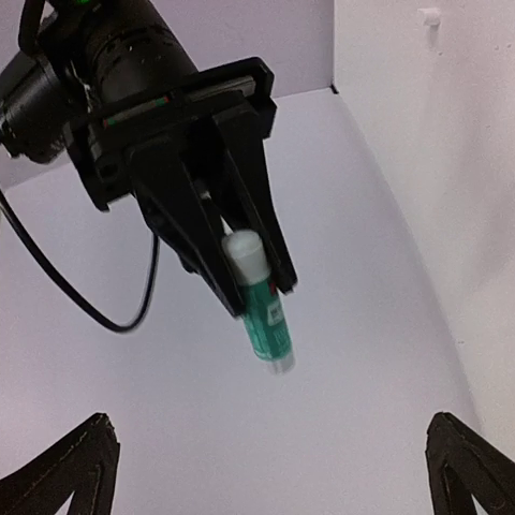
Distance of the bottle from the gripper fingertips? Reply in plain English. The separation between the fingertips and the bottle measures 2.5 inches.
